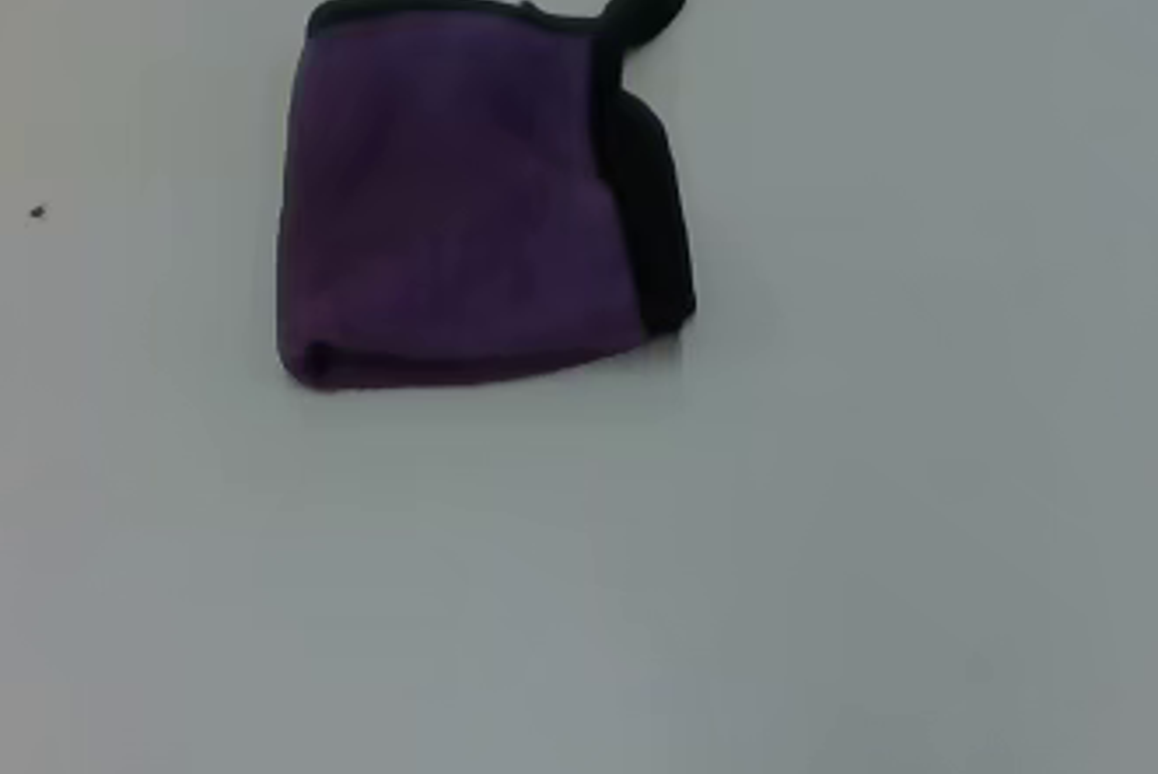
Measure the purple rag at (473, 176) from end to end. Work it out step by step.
Real size ≈ 10.7 cm
Edge pixels: (286, 182), (674, 170)
Size in pixels = √((674 - 286)² + (182 - 170)²) = 388 px
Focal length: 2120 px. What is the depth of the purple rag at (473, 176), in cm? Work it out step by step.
Distance from the camera = focal length · real size / size in pixels = 2120 · 10.7 / 388 = 58.5 cm
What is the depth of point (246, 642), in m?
0.523
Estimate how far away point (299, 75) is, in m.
0.607
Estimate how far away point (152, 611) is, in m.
0.527
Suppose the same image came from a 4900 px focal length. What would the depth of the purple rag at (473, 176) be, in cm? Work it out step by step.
Distance from the camera = focal length · real size / size in pixels = 4900 · 10.7 / 388 = 135.1 cm
